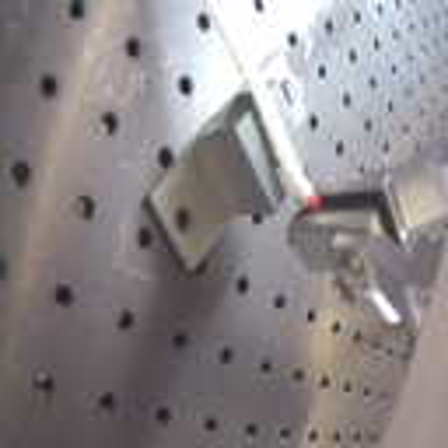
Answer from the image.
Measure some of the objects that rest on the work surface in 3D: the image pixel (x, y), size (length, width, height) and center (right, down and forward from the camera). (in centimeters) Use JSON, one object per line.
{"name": "gray metal bracket", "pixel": [229, 169], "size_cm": [5.1, 2.9, 2.8], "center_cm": [0.1, -1.2, 13.8]}

